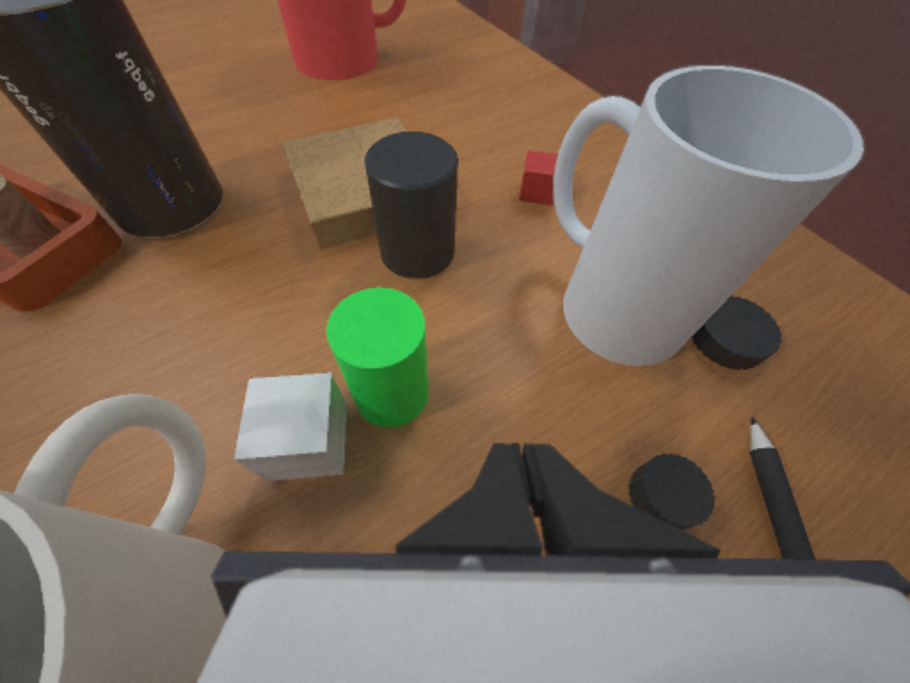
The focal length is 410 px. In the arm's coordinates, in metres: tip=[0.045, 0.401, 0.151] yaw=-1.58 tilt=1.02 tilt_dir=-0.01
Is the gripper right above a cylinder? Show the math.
Cylinder: at (381, 354)
Where the gripper would land if lowered vertically: (495, 497)
Gap right in the image ≈ -0.046 m
Gap up in the image ≈ 0.037 m
Image right, in the arm's axes = (cos(yaw), sin(yaw)) = (cos(-1.58), sin(-1.58)) = (-0.009, -1.000)
Image up, in the arm's axes = (-sin(yaw), cos(yaw)) = (1.000, -0.009)
Move = gap right * image right + gap up * image up = -0.046 * (-0.009, -1.000) + 0.037 * (1.000, -0.009) = (0.037, 0.046) m
Target = tip + move = (0.045, 0.401) + (0.037, 0.046) = (0.082, 0.447) m
Length of the move = sqrt(0.037^2 + 0.046^2) = 0.059 m
Lined up (within 0.02 m)? 0.059 >= 0.02, so no
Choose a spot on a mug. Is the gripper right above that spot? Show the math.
Mug: at (694, 201)
Where the gripper would land if lowered vertically: (495, 497)
Gap right in the image ≈ 0.057 m
Gap up in the image ≈ 0.076 m
Image right, in the arm's axes = (cos(yaw), sin(yaw)) = (cos(-1.58), sin(-1.58)) = (-0.009, -1.000)
Image up, in the arm's axes = (-sin(yaw), cos(yaw)) = (1.000, -0.009)
Move = gap right * image right + gap up * image up = 0.057 * (-0.009, -1.000) + 0.076 * (1.000, -0.009) = (0.075, -0.058) m
Target = tip + move = (0.045, 0.401) + (0.075, -0.058) = (0.120, 0.343) m
Length of the move = sqrt(0.075^2 + (-0.058)^2) = 0.095 m
Lined up (within 0.02 m)? 0.095 >= 0.02, so no
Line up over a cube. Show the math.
Cube: at (292, 427)
Where the gripper would land if lowered vertically: (495, 497)
Gap right in the image ≈ -0.082 m
Gap up in the image ≈ 0.018 m
Image right, in the arm's axes = (cos(yaw), sin(yaw)) = (cos(-1.58), sin(-1.58)) = (-0.009, -1.000)
Image up, in the arm's axes = (-sin(yaw), cos(yaw)) = (1.000, -0.009)
Move = gap right * image right + gap up * image up = -0.082 * (-0.009, -1.000) + 0.018 * (1.000, -0.009) = (0.019, 0.082) m
Target = tip + move = (0.045, 0.401) + (0.019, 0.082) = (0.064, 0.483) m
Length of the move = sqrt(0.019^2 + 0.082^2) = 0.084 m
Lined up already (within 0.02 m)? 0.084 >= 0.02, so no
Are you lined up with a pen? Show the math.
Pen: at (779, 497)
Where the gripper would land if lowered vertically: (495, 497)
Gap right in the image ≈ 0.120 m
Gap up in the image ≈ 0.001 m
Image right, in the arm's axes = (cos(yaw), sin(yaw)) = (cos(-1.58), sin(-1.58)) = (-0.009, -1.000)
Image up, in the arm's axes = (-sin(yaw), cos(yaw)) = (1.000, -0.009)
Move = gap right * image right + gap up * image up = 0.120 * (-0.009, -1.000) + 0.001 * (1.000, -0.009) = (0.000, -0.120) m
Target = tip + move = (0.045, 0.401) + (0.000, -0.120) = (0.045, 0.281) m
Length of the move = sqrt(0.000^2 + (-0.120)^2) = 0.120 m
Lined up (within 0.02 m)? 0.120 >= 0.02, so no
